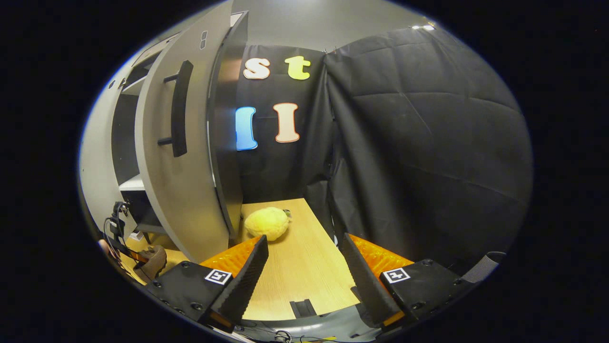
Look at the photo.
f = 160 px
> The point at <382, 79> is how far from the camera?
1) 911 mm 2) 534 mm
2
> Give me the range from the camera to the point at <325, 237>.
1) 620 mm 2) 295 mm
1
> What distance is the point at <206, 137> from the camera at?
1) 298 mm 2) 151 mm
1
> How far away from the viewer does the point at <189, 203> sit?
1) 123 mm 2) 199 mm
2
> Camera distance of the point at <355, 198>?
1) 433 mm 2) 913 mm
2
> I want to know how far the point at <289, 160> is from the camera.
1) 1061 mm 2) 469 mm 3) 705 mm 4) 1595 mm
1
